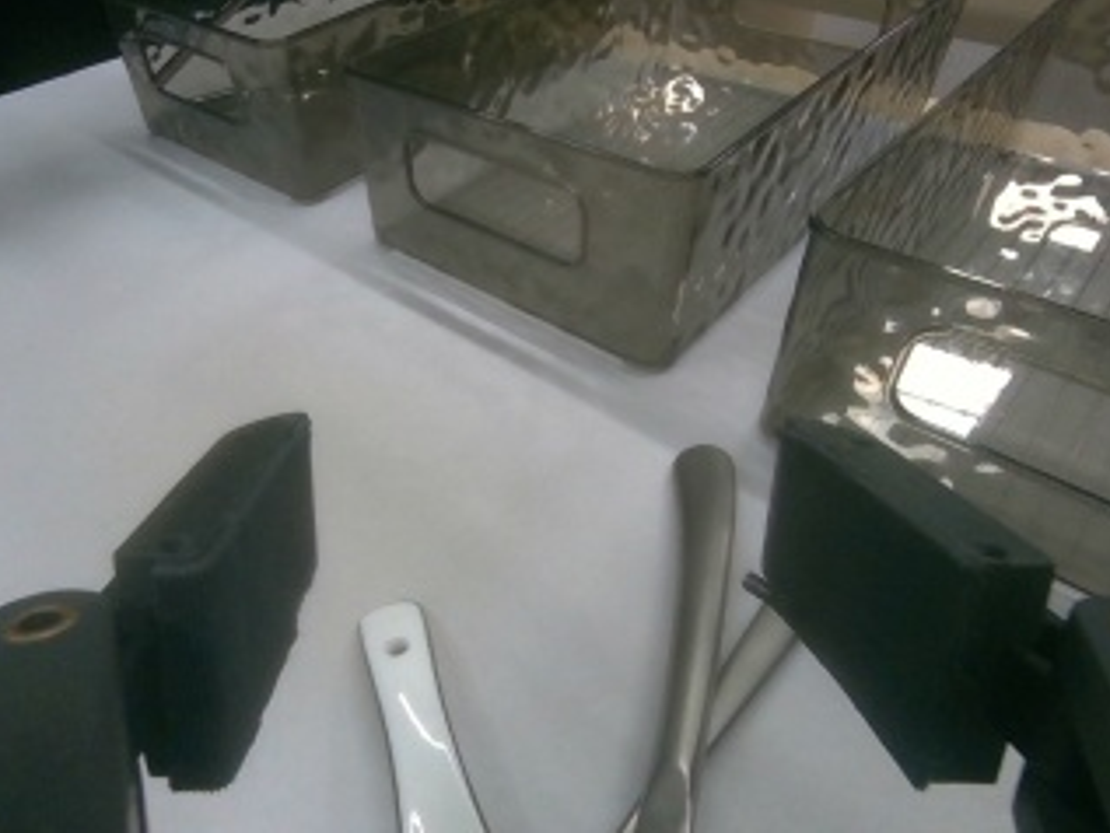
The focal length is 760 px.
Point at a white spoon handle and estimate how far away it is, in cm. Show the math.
Position in the image: (421, 719)
Opposite edges: (387, 732), (448, 714)
Size in the image = sqrt((448 - 387)^2 + (732 - 714)^2) = 64 px
Physical size ≈ 1.5 cm
Distance = focal length * physical size / size in the image = 760 * 1.5 / 64 = 17.8 cm
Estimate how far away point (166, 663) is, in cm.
6.8
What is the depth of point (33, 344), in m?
0.30
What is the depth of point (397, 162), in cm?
30.1
